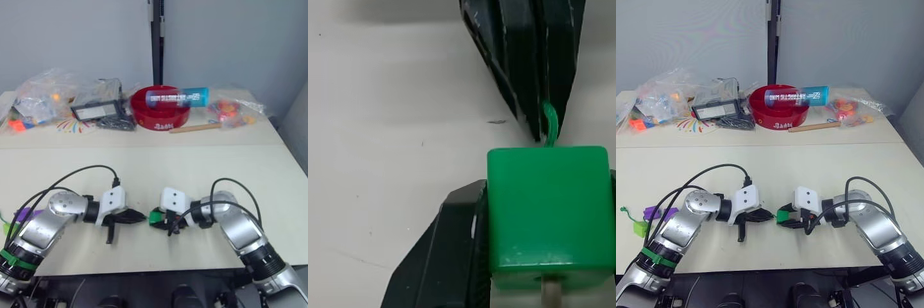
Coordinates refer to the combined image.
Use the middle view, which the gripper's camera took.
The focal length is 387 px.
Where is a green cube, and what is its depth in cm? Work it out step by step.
Pixel: (551, 214)
Edges: (550, 146), (555, 273)
Size in the image = sqrt((555 - 550)^2 + (273 - 146)^2) = 127 px
True size: about 2.8 cm
Distance from the camera = focal length * true size / size in the image = 387 * 2.8 / 127 = 8.5 cm
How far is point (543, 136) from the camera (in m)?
0.108
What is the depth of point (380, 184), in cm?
11.1
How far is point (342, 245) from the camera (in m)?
0.103
